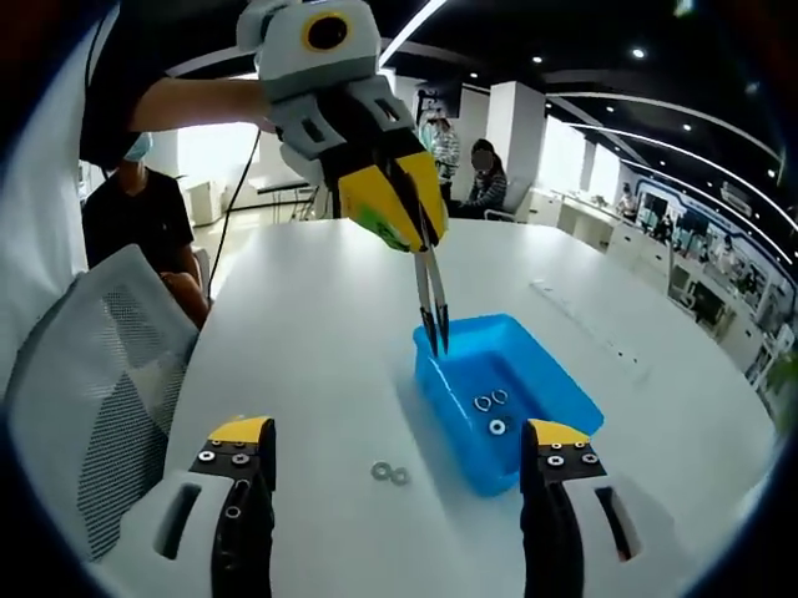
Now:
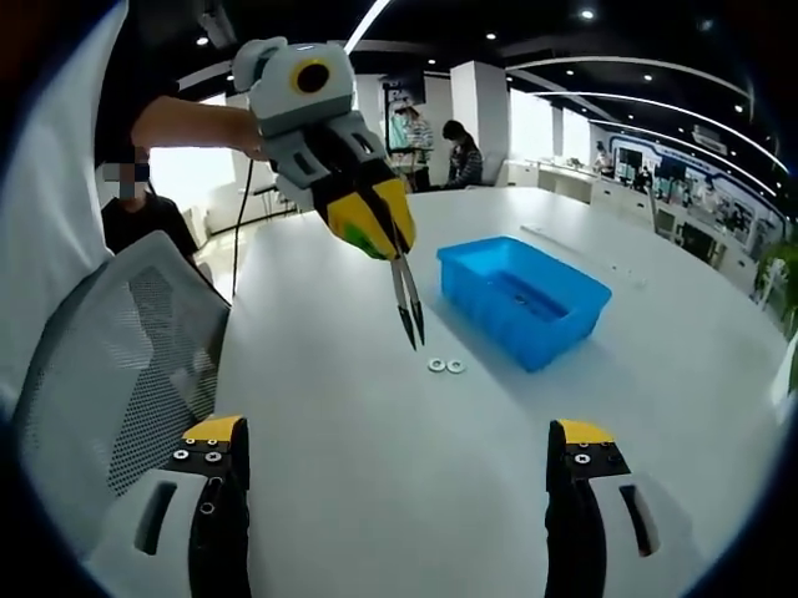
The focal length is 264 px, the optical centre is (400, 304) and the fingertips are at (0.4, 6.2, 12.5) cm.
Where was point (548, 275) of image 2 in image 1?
[539, 373]
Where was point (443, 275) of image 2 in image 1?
[417, 358]
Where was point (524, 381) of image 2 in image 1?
[473, 507]
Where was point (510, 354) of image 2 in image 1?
[465, 473]
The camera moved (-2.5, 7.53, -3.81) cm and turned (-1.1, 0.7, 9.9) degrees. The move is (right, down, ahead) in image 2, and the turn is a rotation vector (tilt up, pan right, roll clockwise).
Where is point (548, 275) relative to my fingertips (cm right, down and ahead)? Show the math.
In image 1: (539, 373)
Lens distortion: too large to triangulate
Depth ~ 27.7 cm
Right of the camera ~ 17.4 cm
Down from the camera ~ -3.4 cm
Offset = (right, down, depth) - fingertips = (17.4, -3.4, 27.7) - (0.4, 6.2, 12.5) = (17.0, -9.6, 15.2) cm
Between the fingers? no
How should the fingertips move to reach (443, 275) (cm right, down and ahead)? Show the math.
In image 1: (417, 358)
Lens distortion: small
Without the rotation = (417, 358) rotated by (1.1, -0.7, -9.9) degrees = (422, 349)
Disparity in y = 349 - 275 = 74 px
Pixels from centre = 349 - 304 = 45 px
Depth = (focal length * move down - pixels from centre * move ahead) / disparity = (264 * 7.53 - 45 * (-3.81)) / 74 = (1987.92 - (-171.45)) / 74 = 2159.37 / 74 = 29.2 cm
Right of the camera = (x - centre x) * depth / focal length = (443 - 400) * 29.2 / 264 = 4.8 cm
Down from the camera = (y - centre y) * depth / focal length = (275 - 304) * 29.2 / 264 = -3.2 cm
Offset = (right, down, depth) - fingertips = (4.8, -3.2, 29.2) - (0.4, 6.2, 12.5) = (4.4, -9.4, 16.7) cm
Between the fingers? no
